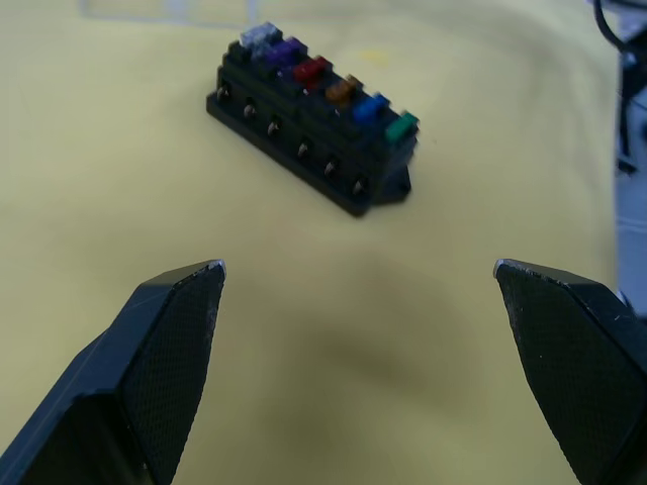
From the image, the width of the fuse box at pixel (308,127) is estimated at 2.0in.
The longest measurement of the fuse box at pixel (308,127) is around 4.2in.
